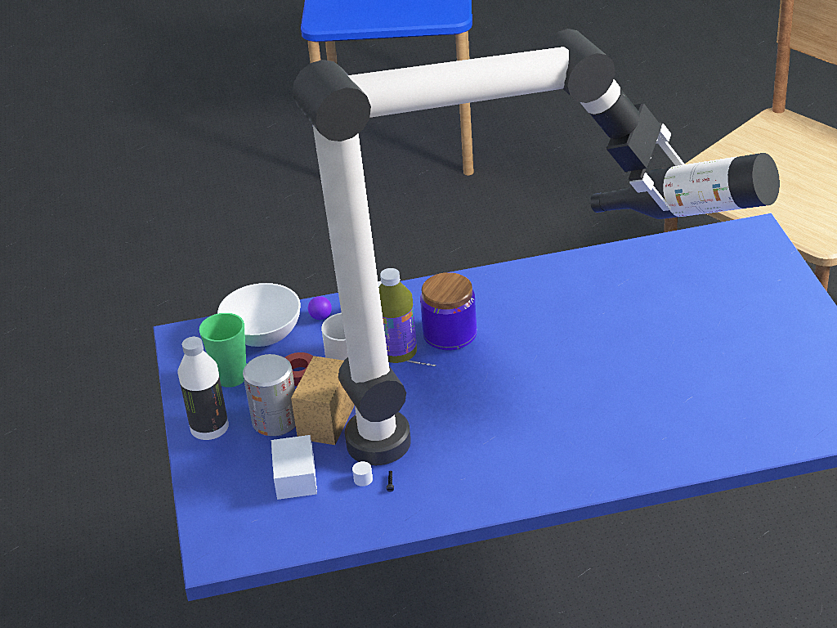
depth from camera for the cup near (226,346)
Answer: I'd say 2.38 m.
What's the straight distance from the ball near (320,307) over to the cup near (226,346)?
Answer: About 0.22 m, straight-line.
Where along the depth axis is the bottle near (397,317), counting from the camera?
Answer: I'd estimate 2.40 m.
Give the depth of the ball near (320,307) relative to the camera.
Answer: 2.53 m, roughly.
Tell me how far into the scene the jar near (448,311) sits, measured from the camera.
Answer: I'd estimate 2.42 m.
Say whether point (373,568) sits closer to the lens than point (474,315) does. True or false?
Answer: False
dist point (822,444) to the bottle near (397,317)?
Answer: roughly 0.67 m
